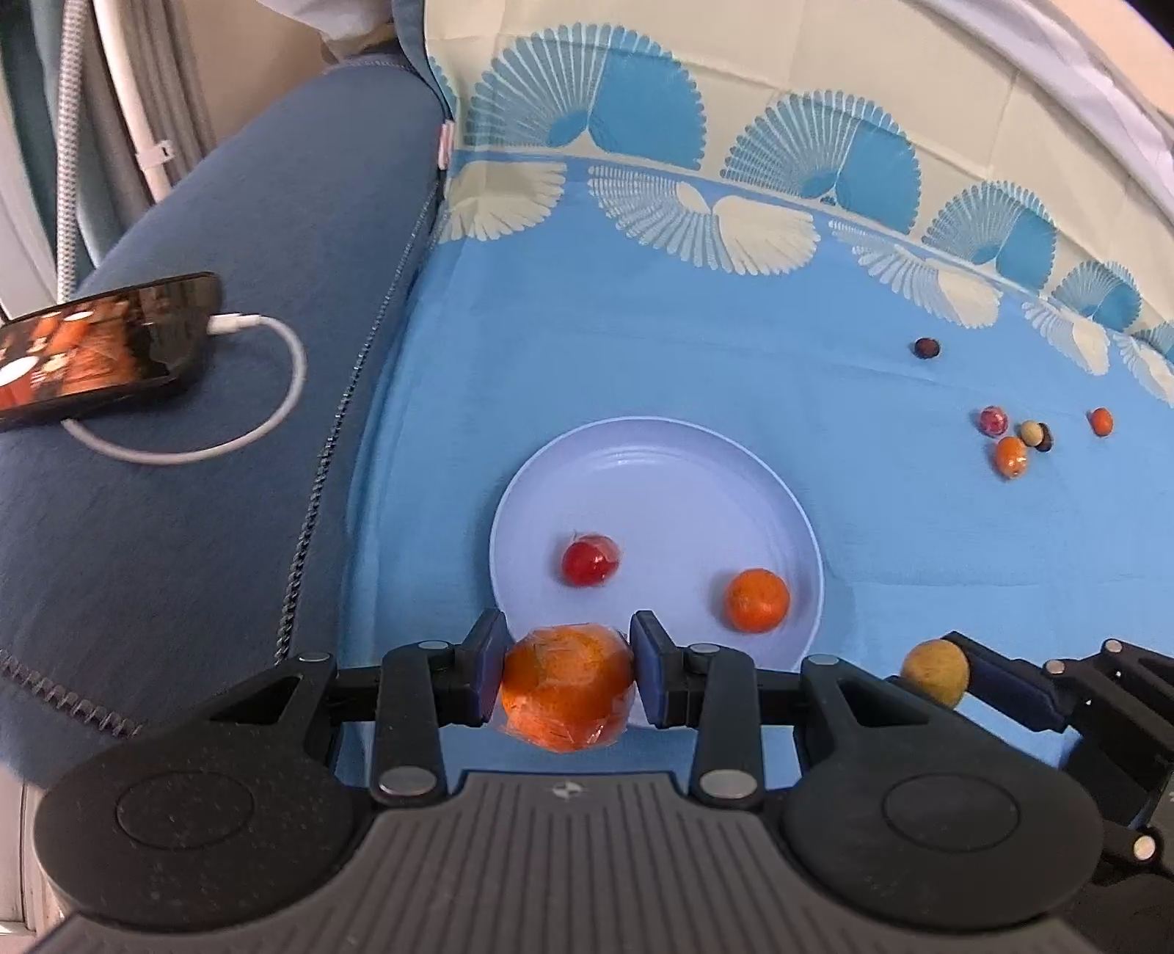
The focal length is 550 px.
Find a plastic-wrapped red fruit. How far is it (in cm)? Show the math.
Pixel: (593, 555)
Edge pixels: (561, 560), (619, 560)
Span in the image = 619 − 561 = 58 px
Actual span ≈ 3.2 cm
Distance from the camera = focal length × actual span ÷ span in the image = 550 × 3.2 ÷ 58 = 30.3 cm
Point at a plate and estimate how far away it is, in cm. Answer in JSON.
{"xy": [695, 511], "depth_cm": 34.4}
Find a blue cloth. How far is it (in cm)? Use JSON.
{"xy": [144, 584], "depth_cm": 16.1}
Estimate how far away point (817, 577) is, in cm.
30.6
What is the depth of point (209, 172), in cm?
27.8
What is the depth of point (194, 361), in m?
0.18
